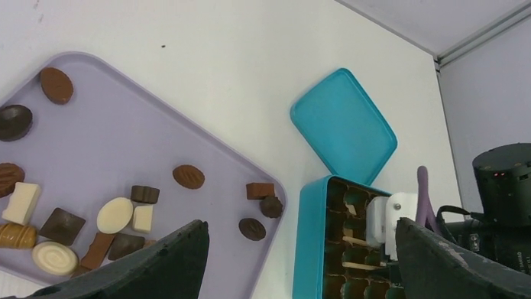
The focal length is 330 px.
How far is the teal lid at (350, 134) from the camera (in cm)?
58.2
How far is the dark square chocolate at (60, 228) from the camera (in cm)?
28.7
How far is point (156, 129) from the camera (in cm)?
38.3
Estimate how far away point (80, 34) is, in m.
0.362
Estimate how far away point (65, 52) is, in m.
0.339
